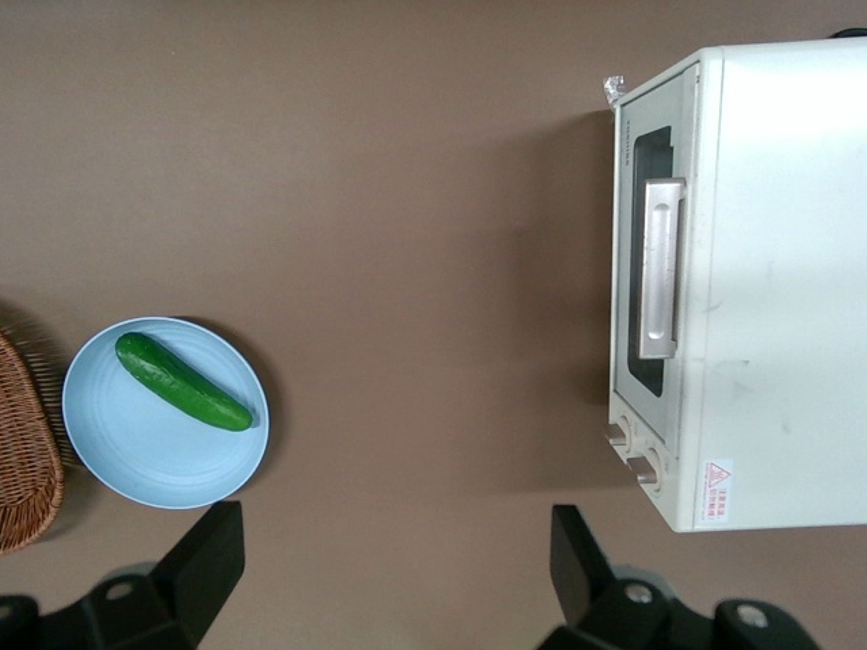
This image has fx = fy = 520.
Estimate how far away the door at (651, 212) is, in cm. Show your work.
Actual size ≈ 28.9 cm
Opposite edges: (640, 417), (658, 85)
Size in the image = √((658 − 640)² + (417 − 85)²) = 332 px
Depth = focal length × actual size / size in the image = 520 × 28.9 / 332 = 45.3 cm
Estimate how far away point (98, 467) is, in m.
0.58
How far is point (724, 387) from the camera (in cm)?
38.3
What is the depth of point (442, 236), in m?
0.56
